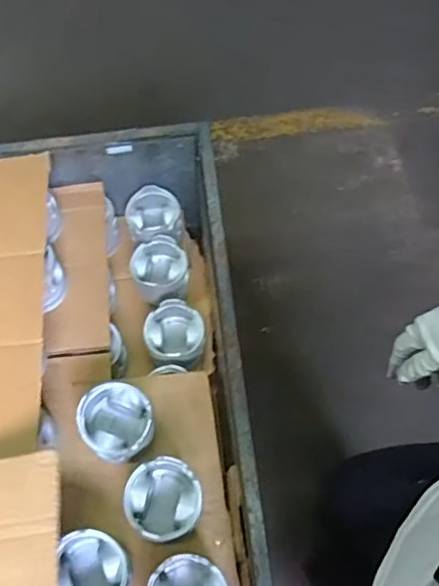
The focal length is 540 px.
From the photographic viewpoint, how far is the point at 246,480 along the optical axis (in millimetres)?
628

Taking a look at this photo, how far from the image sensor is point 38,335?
0.698 m

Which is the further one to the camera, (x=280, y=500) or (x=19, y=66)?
(x=19, y=66)

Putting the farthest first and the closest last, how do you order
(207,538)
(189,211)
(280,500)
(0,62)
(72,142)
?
(0,62)
(280,500)
(189,211)
(72,142)
(207,538)

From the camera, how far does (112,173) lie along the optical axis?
0.900 meters

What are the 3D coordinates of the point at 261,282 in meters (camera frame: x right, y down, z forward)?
(0.110, -0.025, 1.474)

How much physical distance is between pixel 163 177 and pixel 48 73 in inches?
68.03

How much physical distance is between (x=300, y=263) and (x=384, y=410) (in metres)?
0.447

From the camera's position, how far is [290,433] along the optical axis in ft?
4.335

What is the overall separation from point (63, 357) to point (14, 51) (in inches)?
73.39

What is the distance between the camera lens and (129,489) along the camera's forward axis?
2.050ft

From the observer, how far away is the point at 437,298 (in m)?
1.511

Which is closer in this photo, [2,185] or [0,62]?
[2,185]

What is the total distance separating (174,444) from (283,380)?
0.711 m

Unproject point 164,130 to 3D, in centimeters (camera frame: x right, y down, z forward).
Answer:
(-8.7, -24.7, 84.7)

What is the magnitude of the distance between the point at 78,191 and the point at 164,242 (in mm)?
166

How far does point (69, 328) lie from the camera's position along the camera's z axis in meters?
0.822

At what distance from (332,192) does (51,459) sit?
1269 millimetres

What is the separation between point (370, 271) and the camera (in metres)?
1.533

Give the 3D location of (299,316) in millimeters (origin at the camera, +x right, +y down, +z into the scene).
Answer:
(209, 67, 1461)

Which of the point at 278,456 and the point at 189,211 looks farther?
the point at 278,456

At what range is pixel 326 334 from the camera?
145.1 centimetres

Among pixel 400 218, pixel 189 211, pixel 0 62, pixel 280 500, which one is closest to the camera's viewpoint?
pixel 189 211
